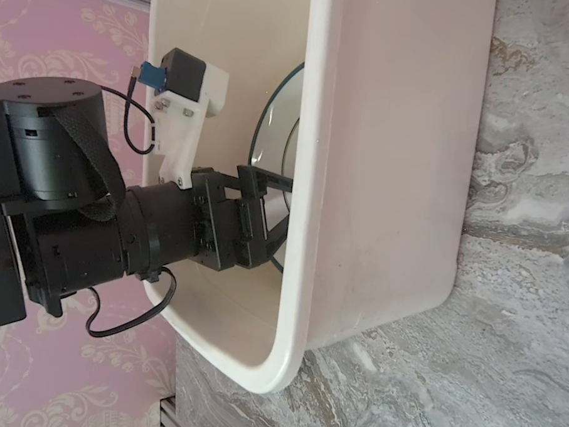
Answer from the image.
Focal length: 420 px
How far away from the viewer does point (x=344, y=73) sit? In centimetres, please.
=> 20.8 centimetres or so.
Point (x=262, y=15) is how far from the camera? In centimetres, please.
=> Roughly 39.5 centimetres from the viewpoint.
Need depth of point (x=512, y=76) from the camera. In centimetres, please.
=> It's roughly 30.2 centimetres from the lens.
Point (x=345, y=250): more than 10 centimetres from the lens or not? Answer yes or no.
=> yes
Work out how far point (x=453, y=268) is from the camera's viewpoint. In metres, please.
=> Somewhere near 0.322 metres.
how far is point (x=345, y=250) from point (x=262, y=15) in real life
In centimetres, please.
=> Around 25.4 centimetres.
